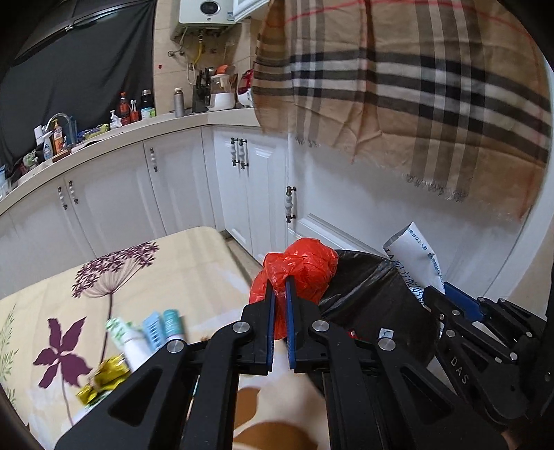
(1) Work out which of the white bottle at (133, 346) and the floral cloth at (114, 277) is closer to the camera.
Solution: The white bottle.
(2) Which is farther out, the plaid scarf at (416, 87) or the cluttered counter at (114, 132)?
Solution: The cluttered counter.
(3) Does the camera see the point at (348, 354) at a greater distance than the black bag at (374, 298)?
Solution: No.
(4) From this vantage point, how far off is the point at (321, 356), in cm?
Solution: Approximately 6.7 centimeters.
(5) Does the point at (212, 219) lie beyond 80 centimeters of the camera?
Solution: Yes.
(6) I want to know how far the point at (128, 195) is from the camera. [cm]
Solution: Approximately 81.3 centimeters.
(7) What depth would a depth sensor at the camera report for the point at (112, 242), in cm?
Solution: Approximately 84.1 centimeters.
